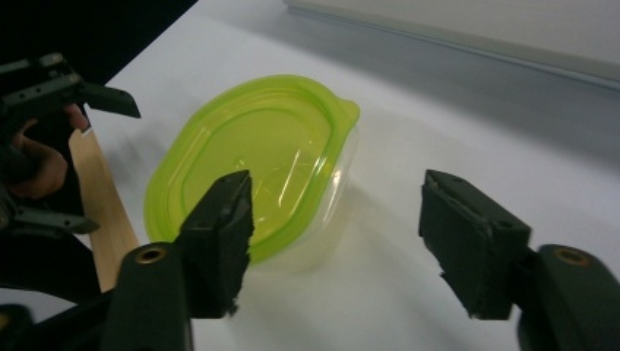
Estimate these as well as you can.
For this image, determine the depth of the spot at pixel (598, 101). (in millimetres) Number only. 153
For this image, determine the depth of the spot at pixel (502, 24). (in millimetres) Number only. 182
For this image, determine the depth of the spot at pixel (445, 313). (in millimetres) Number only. 136
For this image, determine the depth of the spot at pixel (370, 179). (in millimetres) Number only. 186
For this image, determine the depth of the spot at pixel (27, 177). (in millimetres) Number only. 219
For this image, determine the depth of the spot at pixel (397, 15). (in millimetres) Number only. 225
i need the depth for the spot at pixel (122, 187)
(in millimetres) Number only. 288
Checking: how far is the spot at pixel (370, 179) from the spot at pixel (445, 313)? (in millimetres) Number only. 79
